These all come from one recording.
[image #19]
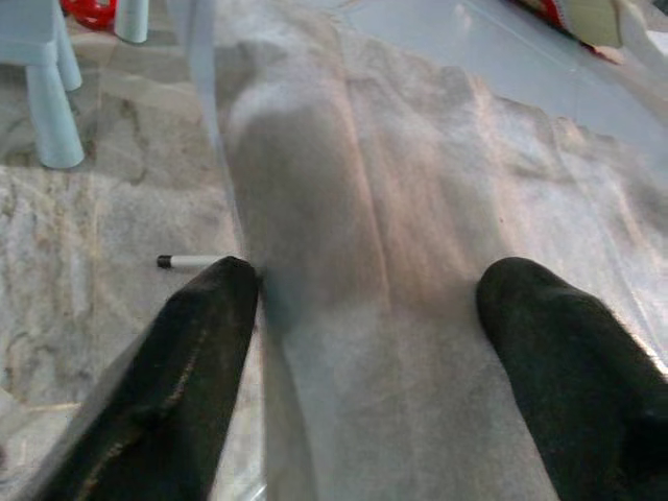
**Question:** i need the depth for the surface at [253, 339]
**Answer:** around 104 millimetres

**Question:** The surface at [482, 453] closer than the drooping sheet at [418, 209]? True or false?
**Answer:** true

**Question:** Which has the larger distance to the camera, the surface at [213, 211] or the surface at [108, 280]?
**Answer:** the surface at [213, 211]

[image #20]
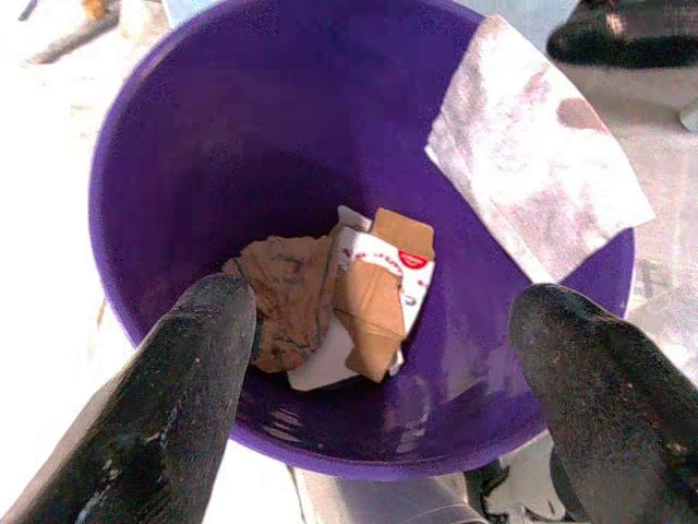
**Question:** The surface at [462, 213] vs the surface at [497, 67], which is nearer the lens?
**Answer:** the surface at [497, 67]

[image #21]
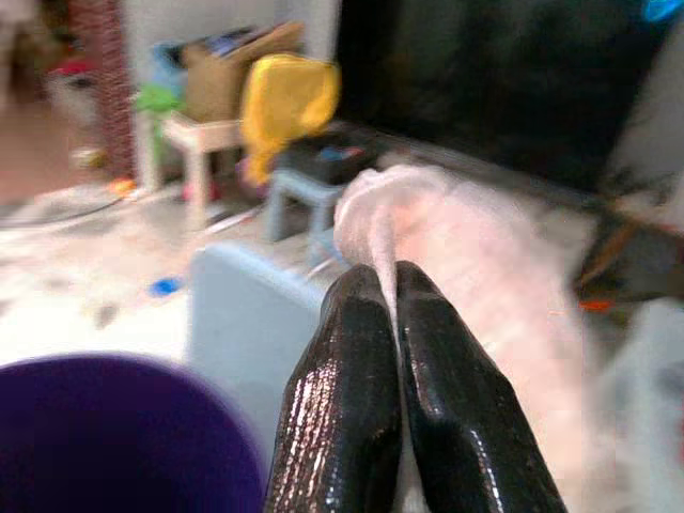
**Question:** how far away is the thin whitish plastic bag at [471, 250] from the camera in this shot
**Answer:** around 118 millimetres

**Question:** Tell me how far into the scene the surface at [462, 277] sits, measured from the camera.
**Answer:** around 114 millimetres

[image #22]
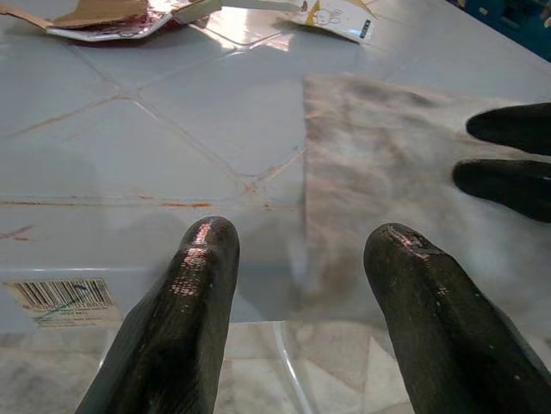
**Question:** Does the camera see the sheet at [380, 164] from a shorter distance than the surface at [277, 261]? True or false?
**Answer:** false

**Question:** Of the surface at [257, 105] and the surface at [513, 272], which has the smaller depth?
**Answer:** the surface at [513, 272]

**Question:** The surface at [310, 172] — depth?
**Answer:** around 172 millimetres

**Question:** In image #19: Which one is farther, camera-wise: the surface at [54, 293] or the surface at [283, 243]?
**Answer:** the surface at [54, 293]

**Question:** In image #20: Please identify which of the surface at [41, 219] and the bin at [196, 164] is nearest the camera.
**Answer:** the bin at [196, 164]

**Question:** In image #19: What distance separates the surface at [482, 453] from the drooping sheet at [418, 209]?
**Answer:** around 57 millimetres

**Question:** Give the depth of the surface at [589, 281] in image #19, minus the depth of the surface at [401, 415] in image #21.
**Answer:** 64 millimetres

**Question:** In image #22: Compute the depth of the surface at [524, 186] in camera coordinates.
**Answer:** around 156 millimetres

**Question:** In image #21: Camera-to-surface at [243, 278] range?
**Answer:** around 392 millimetres

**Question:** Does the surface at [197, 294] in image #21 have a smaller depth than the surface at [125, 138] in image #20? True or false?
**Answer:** false

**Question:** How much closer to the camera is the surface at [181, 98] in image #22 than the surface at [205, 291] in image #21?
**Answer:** 221 millimetres

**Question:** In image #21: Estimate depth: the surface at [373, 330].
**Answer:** around 68 millimetres

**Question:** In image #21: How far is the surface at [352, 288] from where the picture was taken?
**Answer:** around 78 millimetres

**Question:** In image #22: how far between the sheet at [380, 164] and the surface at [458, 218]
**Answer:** around 47 millimetres

